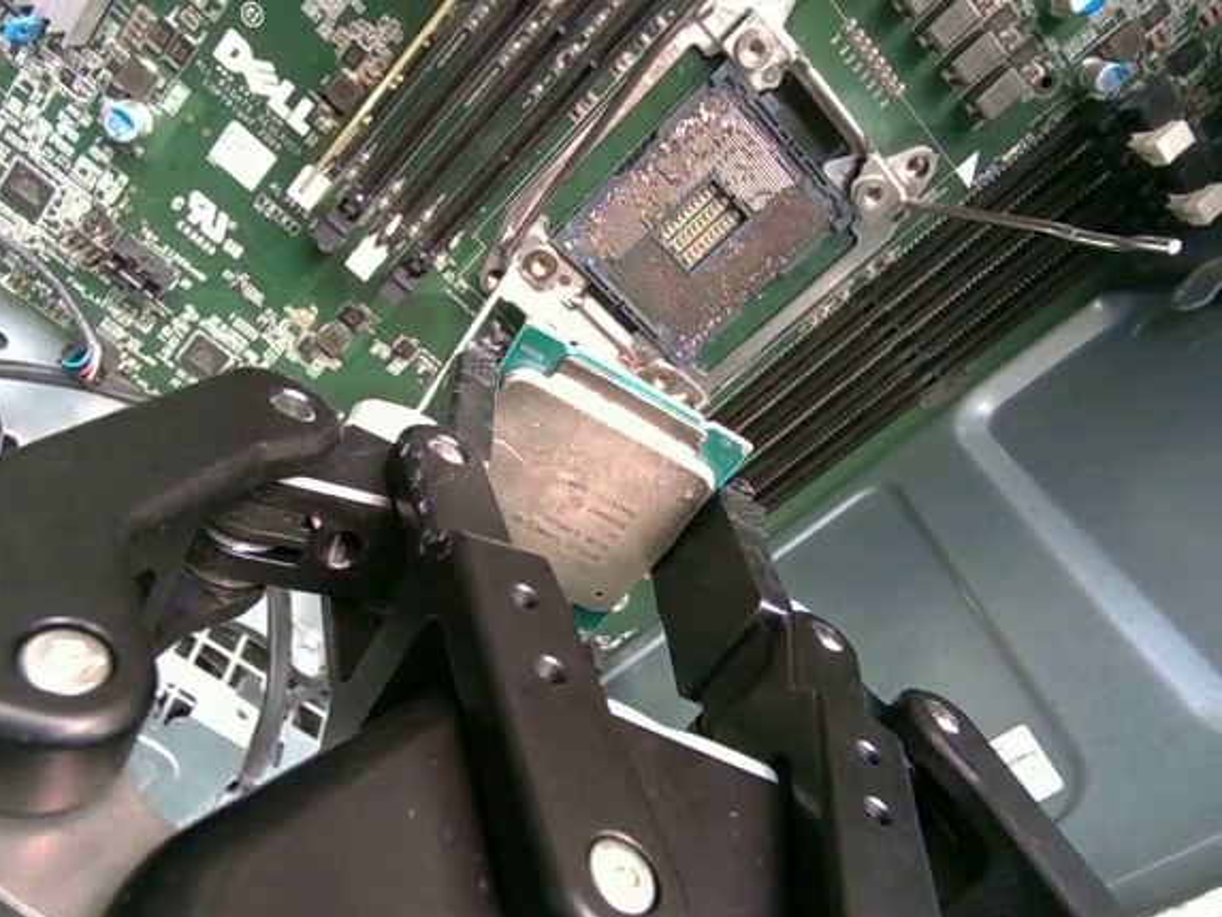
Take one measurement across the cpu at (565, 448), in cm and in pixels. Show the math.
True span ~ 4.1 cm
Edges: (496, 388), (672, 540)
Span in the image = sqrt((672 - 496)**2 + (540 - 388)**2) = 233 px
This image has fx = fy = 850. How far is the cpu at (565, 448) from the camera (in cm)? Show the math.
Distance = focal length * true span / span in the image = 850 * 4.1 / 233 = 15.0 cm
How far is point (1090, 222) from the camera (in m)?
0.213
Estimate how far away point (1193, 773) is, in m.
0.144
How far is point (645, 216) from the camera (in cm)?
21.3
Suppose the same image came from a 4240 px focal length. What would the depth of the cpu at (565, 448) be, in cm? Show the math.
Distance = focal length * true span / span in the image = 4240 * 4.1 / 233 = 74.6 cm
